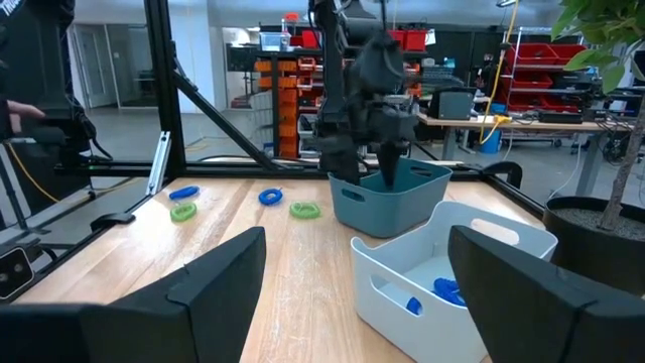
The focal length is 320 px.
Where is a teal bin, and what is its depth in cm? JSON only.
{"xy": [379, 211], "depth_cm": 47.2}
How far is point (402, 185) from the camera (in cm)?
63.2
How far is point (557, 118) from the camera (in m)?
2.220
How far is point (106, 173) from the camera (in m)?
0.743
